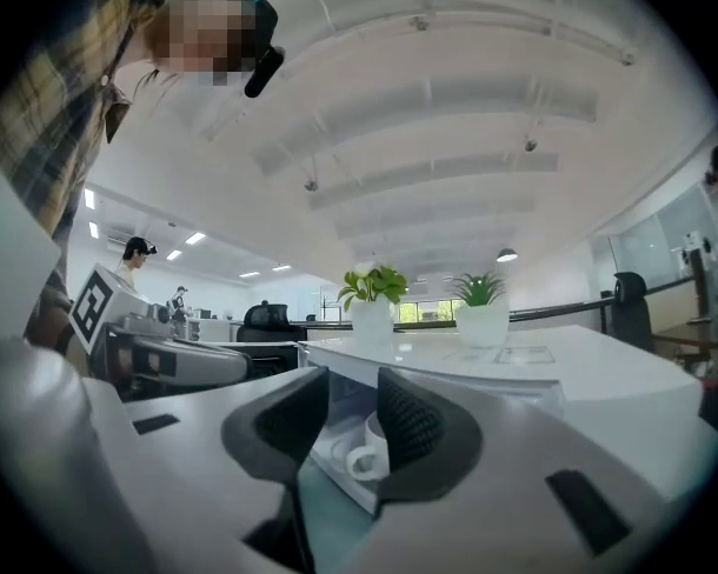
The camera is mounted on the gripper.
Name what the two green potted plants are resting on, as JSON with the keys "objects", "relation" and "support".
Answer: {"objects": "two green potted plants", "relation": "on", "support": "white tabletop"}
Which is at less depth: the point at [359, 220] or the point at [296, 134]?
Answer: point at [296, 134]
Quick one: depth of the black swivel chair at [261, 318]? (in meters) Leave out the unit.
Answer: 1.1
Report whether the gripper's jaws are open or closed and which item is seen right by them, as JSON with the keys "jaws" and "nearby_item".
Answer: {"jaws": "open", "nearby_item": "white cup"}
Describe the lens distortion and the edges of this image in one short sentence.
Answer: The view has strong fisheye distortion, with curved lines and dark, rounded corners.
